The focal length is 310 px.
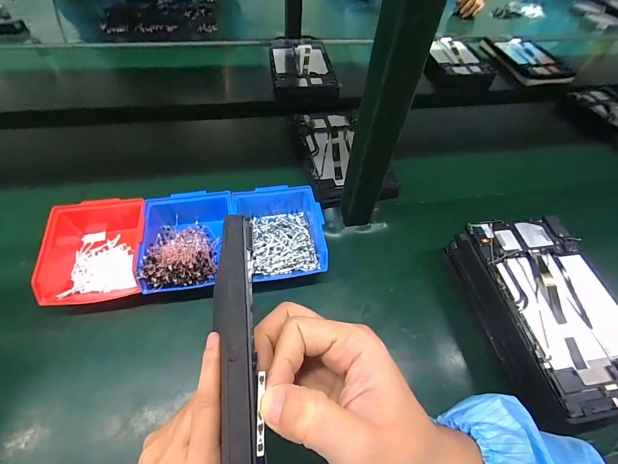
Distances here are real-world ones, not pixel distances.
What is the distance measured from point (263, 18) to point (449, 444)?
4.902 ft

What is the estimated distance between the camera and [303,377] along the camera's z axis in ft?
0.676

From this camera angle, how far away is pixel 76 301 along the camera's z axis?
40.8cm

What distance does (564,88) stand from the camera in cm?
84.3

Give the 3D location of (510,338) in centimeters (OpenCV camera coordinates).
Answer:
(24.5, 13.0, 37.9)

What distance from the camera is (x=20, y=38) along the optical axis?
34.22 inches

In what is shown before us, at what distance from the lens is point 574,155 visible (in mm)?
755

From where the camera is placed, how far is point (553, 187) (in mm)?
776

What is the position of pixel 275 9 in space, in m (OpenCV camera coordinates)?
(-0.136, -0.894, 1.248)

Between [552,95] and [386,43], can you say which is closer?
[386,43]

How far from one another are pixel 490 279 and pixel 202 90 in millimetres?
1098

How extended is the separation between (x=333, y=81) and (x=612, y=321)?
0.684 m

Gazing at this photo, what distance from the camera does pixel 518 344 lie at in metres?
0.367

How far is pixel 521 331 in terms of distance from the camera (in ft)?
1.188

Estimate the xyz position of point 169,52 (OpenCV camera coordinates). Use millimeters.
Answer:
(-451, -580, 1007)

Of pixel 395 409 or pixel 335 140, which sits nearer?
pixel 395 409

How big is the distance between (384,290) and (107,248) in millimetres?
417

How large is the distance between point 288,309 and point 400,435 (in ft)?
0.309

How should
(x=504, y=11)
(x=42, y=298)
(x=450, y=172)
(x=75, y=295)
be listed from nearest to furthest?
(x=42, y=298), (x=75, y=295), (x=450, y=172), (x=504, y=11)

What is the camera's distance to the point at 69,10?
40.54 inches

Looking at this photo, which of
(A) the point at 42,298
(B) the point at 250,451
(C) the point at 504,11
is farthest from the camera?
(C) the point at 504,11

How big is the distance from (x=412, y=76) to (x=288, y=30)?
728mm

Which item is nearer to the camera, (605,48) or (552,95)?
(552,95)
